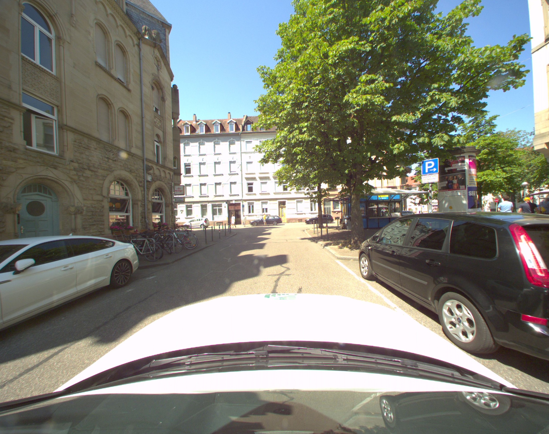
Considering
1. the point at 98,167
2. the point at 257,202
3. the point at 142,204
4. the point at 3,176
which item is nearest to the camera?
the point at 3,176

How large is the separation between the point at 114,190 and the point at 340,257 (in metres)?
12.1

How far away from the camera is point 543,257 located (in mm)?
1949

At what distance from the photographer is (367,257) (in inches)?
191

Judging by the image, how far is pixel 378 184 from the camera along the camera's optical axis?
35.0 metres

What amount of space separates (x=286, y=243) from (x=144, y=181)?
32.1 feet

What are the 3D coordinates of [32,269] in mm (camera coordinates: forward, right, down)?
(3282, -3929, 843)

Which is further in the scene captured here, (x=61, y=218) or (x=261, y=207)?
(x=261, y=207)

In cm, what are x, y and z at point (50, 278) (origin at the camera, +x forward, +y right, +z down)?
(348, -385, 106)

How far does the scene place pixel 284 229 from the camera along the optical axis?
70.1 feet

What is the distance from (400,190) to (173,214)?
17830 mm

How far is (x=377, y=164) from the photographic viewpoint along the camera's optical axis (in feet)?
30.5

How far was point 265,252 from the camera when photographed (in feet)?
28.4

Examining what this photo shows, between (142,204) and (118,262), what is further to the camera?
(142,204)

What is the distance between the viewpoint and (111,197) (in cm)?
1099

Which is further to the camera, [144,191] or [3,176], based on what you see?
[144,191]

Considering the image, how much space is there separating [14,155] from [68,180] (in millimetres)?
1763

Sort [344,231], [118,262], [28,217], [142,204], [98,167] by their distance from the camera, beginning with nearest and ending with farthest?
[118,262], [28,217], [98,167], [142,204], [344,231]

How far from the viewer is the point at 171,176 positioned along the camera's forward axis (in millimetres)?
16272

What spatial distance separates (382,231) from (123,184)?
13551 mm

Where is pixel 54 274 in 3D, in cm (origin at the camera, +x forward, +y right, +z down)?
(352, -383, 99)

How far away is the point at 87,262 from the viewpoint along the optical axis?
13.7 feet

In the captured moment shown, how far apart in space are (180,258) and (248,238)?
6.31 meters
